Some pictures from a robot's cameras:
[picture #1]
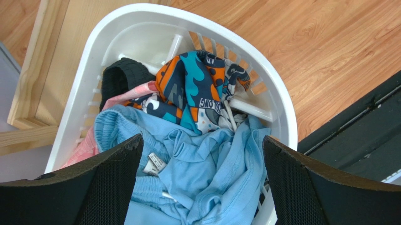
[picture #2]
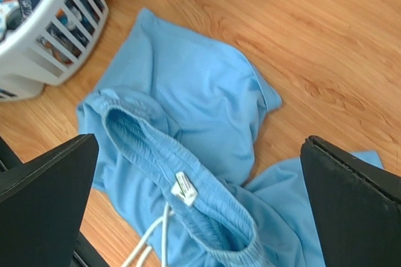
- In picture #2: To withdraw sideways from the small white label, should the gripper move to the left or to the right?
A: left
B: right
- B
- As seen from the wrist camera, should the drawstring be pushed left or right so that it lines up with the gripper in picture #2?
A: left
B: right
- B
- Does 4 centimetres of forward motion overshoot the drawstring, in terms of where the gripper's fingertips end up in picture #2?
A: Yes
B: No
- B
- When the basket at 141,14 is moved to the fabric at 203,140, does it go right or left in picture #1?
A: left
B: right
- B
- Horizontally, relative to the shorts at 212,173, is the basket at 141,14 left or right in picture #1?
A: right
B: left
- B
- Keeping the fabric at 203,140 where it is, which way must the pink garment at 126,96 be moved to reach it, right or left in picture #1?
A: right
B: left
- A
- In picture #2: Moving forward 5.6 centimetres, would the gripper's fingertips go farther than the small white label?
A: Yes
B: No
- B
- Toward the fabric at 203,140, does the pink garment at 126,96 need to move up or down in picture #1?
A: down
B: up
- A
